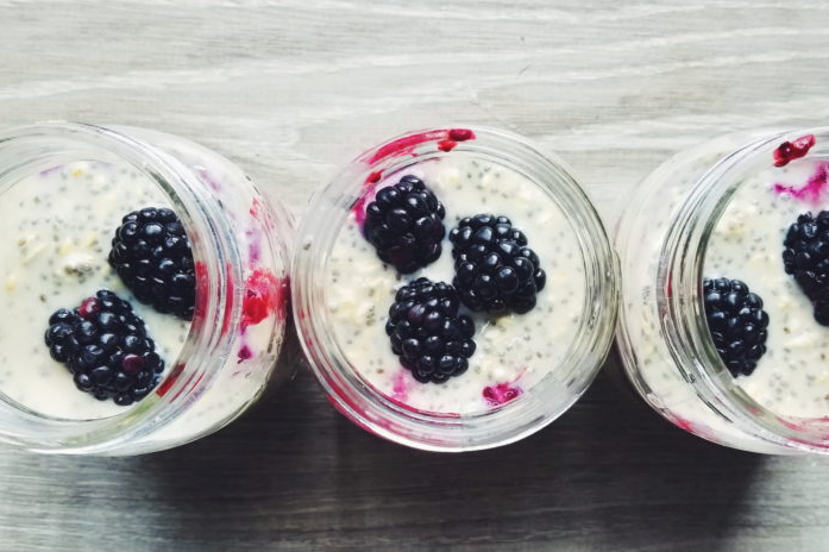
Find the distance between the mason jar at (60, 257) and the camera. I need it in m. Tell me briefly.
It's about 0.282 metres away.
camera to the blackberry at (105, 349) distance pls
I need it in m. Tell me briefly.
Roughly 0.270 metres from the viewpoint.
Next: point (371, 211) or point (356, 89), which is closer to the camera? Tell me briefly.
The closer one is point (371, 211).
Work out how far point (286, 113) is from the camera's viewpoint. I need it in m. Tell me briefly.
Looks like 0.319 metres.
